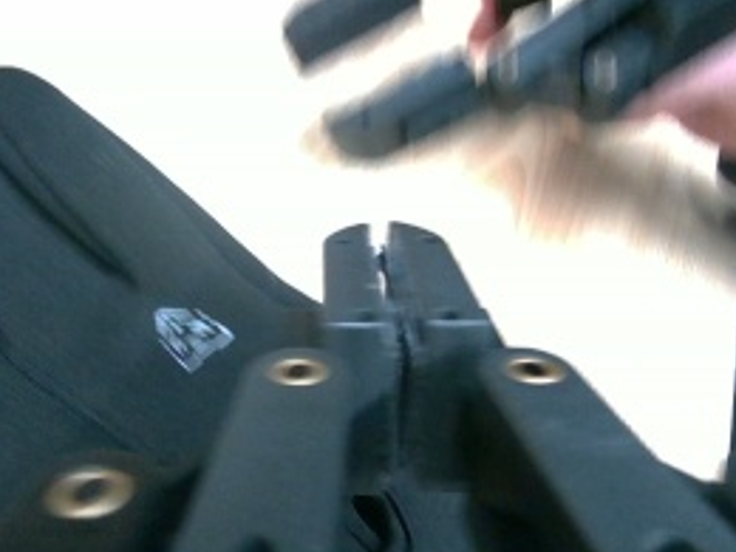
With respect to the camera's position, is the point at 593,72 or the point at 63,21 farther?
the point at 63,21

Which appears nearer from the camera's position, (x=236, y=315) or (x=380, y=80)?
(x=236, y=315)

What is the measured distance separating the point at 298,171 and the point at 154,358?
2.99 inches

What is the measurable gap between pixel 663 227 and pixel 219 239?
198mm

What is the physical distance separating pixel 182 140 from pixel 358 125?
55mm

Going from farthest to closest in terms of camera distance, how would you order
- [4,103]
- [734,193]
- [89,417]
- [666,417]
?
[734,193]
[666,417]
[4,103]
[89,417]

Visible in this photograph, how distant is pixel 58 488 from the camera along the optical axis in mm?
58

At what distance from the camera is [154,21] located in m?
0.195

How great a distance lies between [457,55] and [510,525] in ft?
0.399

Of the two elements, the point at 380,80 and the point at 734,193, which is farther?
the point at 734,193

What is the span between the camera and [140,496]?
5.8cm

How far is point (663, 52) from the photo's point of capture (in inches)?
5.72

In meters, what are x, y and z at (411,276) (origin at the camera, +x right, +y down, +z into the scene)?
(0.007, 0.000, 0.096)

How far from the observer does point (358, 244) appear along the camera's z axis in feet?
0.353

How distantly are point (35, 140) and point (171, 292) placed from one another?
0.054 metres

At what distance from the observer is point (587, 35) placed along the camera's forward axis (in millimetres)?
150

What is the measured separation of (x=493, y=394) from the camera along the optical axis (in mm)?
72

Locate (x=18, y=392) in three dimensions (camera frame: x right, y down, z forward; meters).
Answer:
(-0.075, 0.025, 0.127)

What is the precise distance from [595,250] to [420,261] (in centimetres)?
16.3

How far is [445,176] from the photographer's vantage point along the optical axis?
0.223 m

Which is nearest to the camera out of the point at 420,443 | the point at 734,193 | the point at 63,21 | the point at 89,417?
the point at 420,443

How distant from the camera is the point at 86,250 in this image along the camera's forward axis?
0.154 metres

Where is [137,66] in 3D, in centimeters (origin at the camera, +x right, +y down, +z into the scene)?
(-7.0, -6.3, 18.2)
